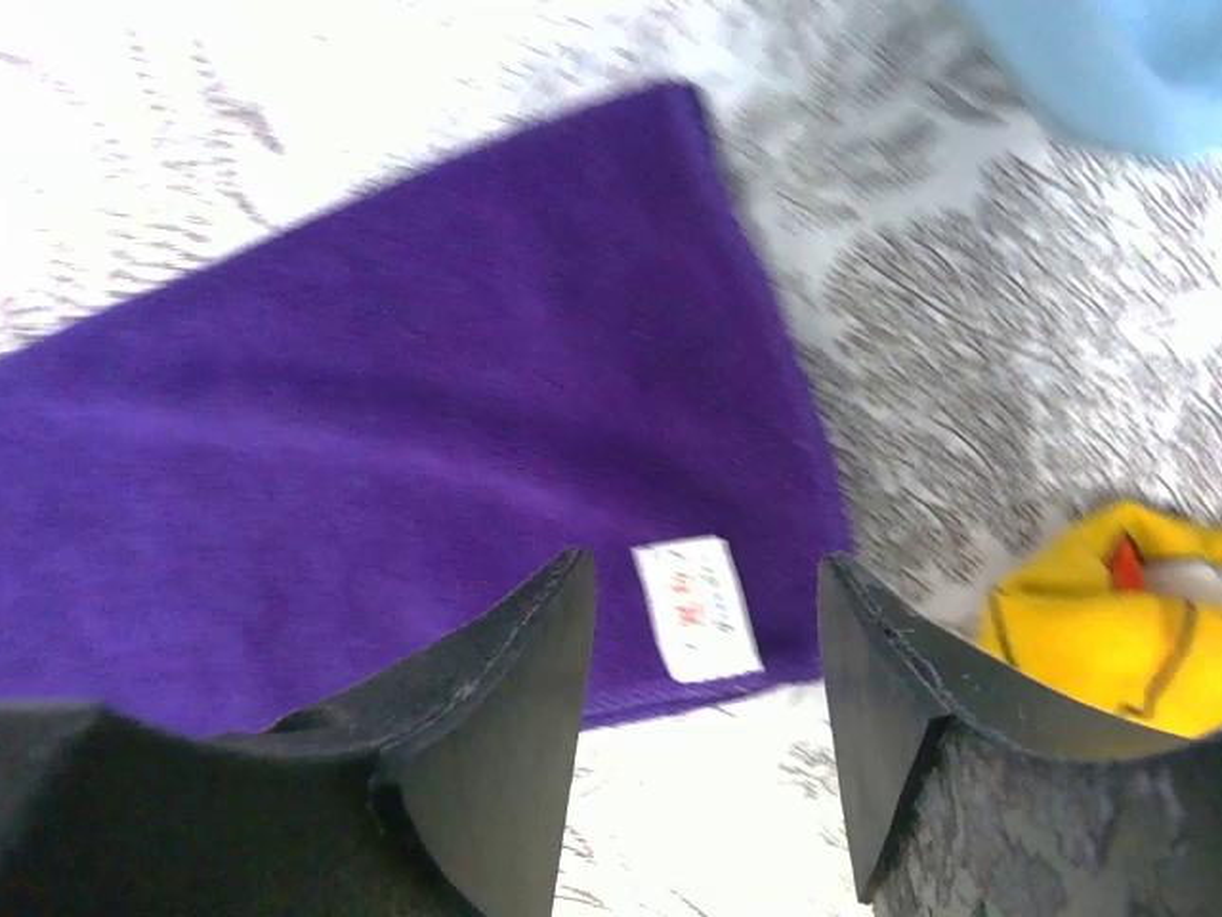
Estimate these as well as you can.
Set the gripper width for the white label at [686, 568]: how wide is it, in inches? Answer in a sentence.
The real-world width of the white label at [686, 568] is close to 0.9 inches.
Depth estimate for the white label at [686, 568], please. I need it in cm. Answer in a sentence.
The white label at [686, 568] appears at a camera distance of 20.6 centimeters.
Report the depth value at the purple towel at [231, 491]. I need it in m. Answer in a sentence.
Relative to the camera, the purple towel at [231, 491] sits at a depth of 0.226 meters.
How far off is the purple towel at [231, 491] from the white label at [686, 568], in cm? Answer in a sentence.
The Euclidean distance from the white label at [686, 568] to the purple towel at [231, 491] measures 12.8 centimeters.
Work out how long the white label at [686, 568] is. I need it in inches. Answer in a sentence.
The true length of the white label at [686, 568], not its pixel size, is 1.5 inches.
